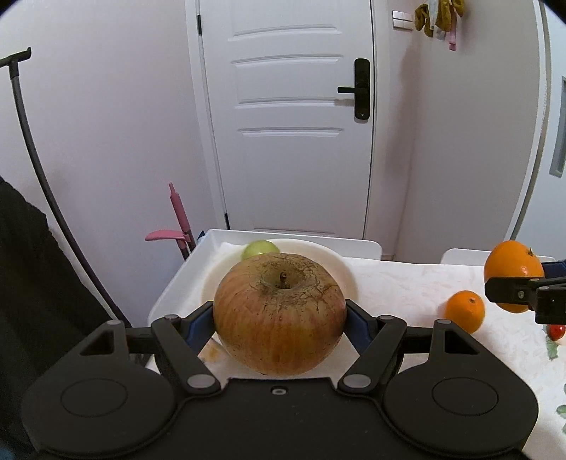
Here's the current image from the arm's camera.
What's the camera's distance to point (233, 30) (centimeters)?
86.7
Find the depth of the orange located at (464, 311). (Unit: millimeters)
249
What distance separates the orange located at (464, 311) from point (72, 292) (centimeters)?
71.3
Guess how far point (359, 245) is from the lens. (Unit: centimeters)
37.7
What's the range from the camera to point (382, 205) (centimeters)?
123.7
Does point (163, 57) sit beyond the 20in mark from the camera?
Yep
